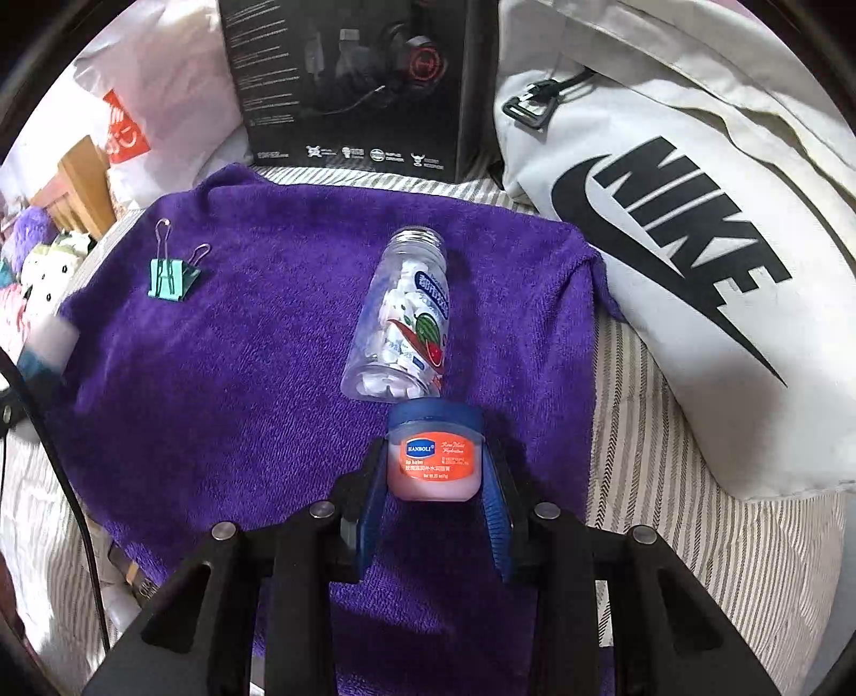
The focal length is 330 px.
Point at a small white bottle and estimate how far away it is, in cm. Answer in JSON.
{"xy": [396, 356], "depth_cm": 10.9}
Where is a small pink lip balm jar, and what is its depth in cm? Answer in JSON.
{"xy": [435, 438], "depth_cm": 11.0}
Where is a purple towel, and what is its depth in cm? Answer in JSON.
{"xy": [197, 411], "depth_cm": 13.1}
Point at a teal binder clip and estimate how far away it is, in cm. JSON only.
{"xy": [174, 276], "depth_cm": 15.7}
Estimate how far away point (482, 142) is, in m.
0.22
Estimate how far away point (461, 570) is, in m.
0.10
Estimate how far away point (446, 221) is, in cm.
15.8
